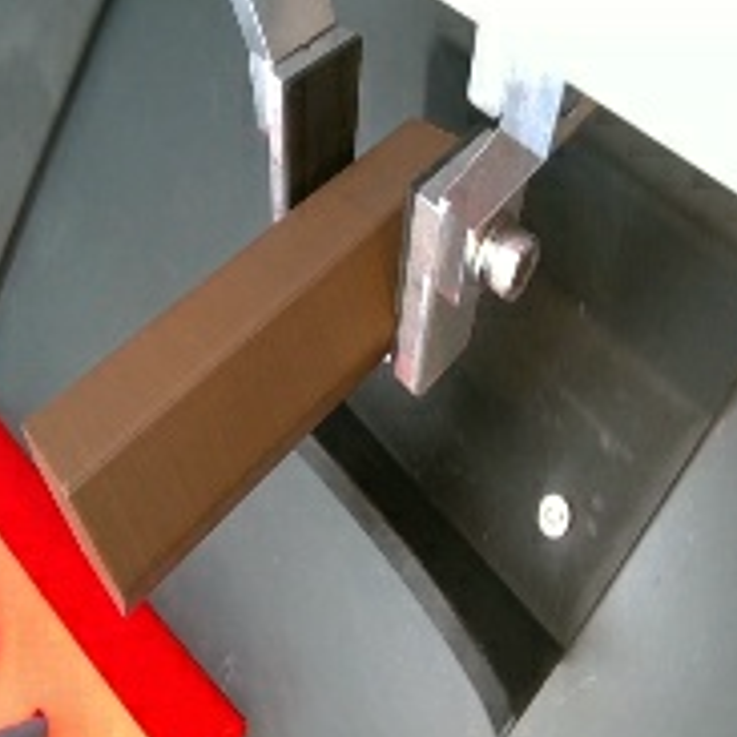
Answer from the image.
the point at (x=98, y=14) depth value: 33.9 cm
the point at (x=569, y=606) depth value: 20.6 cm
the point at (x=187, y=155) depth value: 30.7 cm
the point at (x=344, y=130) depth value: 15.3 cm
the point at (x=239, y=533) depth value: 27.3 cm
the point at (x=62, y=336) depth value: 33.6 cm
